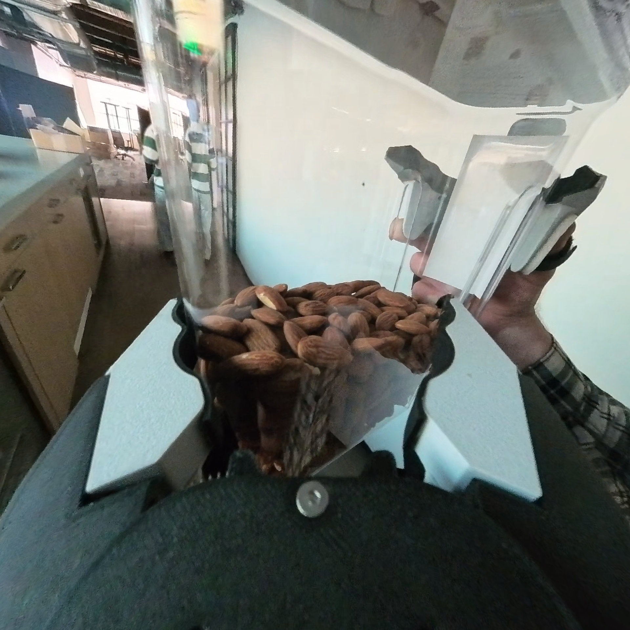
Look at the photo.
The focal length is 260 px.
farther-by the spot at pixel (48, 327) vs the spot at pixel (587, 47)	114 cm
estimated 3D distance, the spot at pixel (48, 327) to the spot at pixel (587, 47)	178 cm
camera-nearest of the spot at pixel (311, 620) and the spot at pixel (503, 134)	the spot at pixel (311, 620)
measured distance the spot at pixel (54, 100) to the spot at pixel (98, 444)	725 cm
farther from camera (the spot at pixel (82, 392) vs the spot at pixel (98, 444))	the spot at pixel (82, 392)
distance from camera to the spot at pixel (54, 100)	451 cm
